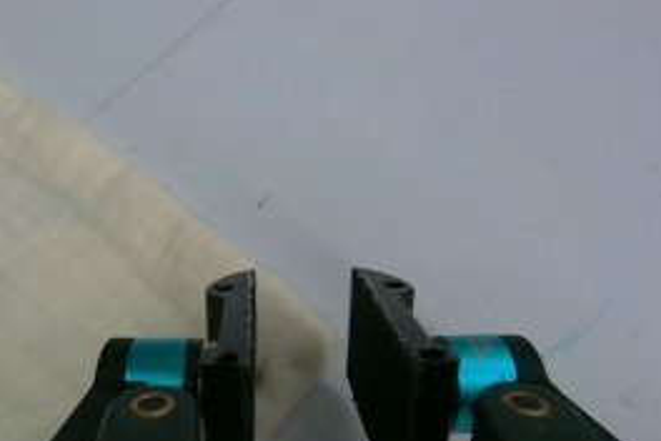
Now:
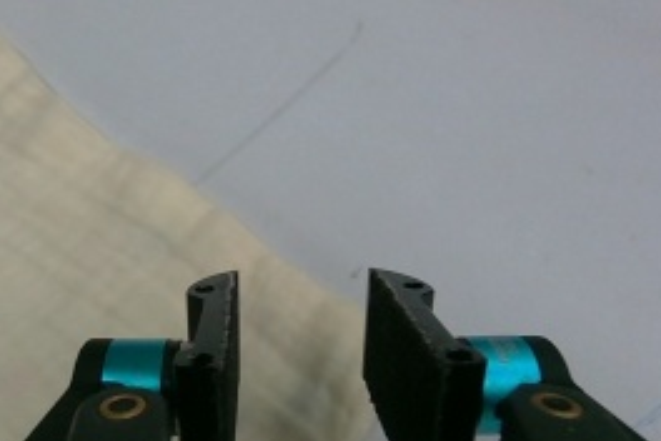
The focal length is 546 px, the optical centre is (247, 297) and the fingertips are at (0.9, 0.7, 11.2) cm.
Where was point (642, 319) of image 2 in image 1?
[560, 243]
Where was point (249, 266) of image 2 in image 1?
[167, 232]
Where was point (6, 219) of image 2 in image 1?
out of view
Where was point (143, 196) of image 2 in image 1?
[49, 152]
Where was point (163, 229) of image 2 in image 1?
[69, 188]
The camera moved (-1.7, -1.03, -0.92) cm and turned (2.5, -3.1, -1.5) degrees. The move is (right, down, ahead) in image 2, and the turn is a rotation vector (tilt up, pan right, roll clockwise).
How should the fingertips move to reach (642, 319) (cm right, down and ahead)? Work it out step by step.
Same point in image 1: (560, 243)
Lens distortion: small
Without the rotation = (560, 243) rotated by (-2.5, 3.1, 1.5) degrees = (601, 274)
Disparity in y = 274 - 319 = -45 px
Pixels from centre = 274 - 297 = -23 px
Depth = (focal length * move down - pixels from centre * move ahead) / disparity = (546 * (-1.03) - (-23) * (-0.92)) / (-45) = (-562.38 - 21.16) / (-45) = -583.54 / (-45) = 13.0 cm
Right of the camera = (x - centre x) * depth / focal length = (642 - 247) * 13.0 / 546 = 9.4 cm
Down from the camera = (y - centre y) * depth / focal length = (319 - 297) * 13.0 / 546 = 0.5 cm
Offset = (right, down, depth) - fingertips = (9.4, 0.5, 13.0) - (0.9, 0.7, 11.2) = (8.5, -0.2, 1.8) cm
Between the fingers? no
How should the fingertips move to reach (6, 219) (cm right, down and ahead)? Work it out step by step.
Same point in image 1: out of view, so can't triangulate
Depth by eye ~ 16.1 cm
Right of the camera = (x - centre x) * depth / focal length = (6 - 247) * 16.1 / 546 = -7.1 cm
Down from the camera = (y - centre y) * depth / focal length = (219 - 297) * 16.1 / 546 = -2.3 cm
Offset = (right, down, depth) - fingertips = (-7.1, -2.3, 16.1) - (0.9, 0.7, 11.2) = (-8.0, -3.0, 4.9) cm
Between the fingers? no
